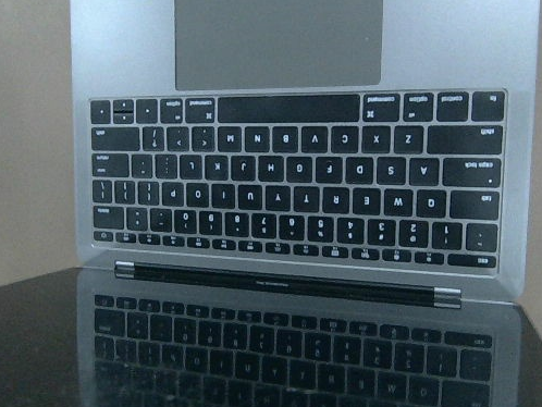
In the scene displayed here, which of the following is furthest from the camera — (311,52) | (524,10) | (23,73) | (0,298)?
(23,73)

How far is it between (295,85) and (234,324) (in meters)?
0.149

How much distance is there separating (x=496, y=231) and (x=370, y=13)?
147 mm

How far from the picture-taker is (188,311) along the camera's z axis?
0.301m

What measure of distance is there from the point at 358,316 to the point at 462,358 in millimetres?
67

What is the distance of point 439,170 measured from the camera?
0.290 meters

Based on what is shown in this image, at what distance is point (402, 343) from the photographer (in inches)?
9.98

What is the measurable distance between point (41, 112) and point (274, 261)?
0.214 meters

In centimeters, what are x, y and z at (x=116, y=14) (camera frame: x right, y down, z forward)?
(-10.6, -13.0, 35.1)

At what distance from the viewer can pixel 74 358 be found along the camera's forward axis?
25.2 cm

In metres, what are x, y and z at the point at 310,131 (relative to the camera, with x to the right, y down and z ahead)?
(0.025, -0.045, 0.312)

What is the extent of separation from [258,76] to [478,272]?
179 millimetres

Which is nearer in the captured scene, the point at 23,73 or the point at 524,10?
the point at 524,10

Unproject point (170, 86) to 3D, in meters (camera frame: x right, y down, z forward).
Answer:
(-0.068, -0.079, 0.342)

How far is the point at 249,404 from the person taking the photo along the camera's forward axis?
204 mm

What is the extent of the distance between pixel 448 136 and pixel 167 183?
0.186m

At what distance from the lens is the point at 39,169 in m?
0.394

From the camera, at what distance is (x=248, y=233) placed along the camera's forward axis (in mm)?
332

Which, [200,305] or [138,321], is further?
[200,305]

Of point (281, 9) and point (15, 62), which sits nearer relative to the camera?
point (281, 9)

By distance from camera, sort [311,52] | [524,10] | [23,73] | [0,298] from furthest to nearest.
[23,73], [0,298], [311,52], [524,10]

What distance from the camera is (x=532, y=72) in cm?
27.0

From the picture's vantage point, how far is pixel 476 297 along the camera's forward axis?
0.290m
